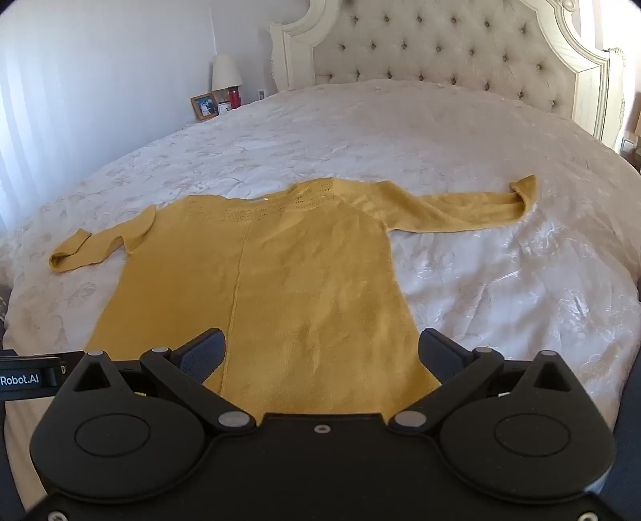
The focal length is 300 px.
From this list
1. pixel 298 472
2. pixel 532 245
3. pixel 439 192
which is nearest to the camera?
pixel 298 472

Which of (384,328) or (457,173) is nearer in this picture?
(384,328)

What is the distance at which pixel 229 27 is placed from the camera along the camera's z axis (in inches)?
55.18

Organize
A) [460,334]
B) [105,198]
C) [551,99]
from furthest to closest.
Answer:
1. [551,99]
2. [105,198]
3. [460,334]

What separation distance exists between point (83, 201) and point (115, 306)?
521 millimetres

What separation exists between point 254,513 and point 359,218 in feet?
1.40

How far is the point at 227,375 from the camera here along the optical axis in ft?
0.82

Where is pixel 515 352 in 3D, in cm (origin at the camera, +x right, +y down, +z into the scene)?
(18.5, 8.6, 23.9)

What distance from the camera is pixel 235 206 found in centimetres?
50.3

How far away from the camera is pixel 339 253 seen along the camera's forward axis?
1.239 ft

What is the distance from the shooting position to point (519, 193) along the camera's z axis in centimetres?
46.1

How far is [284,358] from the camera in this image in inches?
10.47

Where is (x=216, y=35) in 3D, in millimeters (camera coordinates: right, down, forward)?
(-737, -1545, 1469)

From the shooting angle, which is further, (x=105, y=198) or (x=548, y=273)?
(x=105, y=198)

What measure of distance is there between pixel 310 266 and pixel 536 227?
14.50 inches

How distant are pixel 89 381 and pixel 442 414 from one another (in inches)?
3.86

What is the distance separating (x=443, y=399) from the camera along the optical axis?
6.3 cm

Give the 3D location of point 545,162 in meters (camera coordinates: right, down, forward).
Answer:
(0.557, -0.259, 0.569)

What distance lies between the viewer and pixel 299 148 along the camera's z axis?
72.4 cm

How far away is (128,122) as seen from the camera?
1252mm

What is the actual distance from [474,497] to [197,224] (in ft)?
1.67

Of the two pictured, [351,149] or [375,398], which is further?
[351,149]

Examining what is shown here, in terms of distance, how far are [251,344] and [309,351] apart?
0.06 m
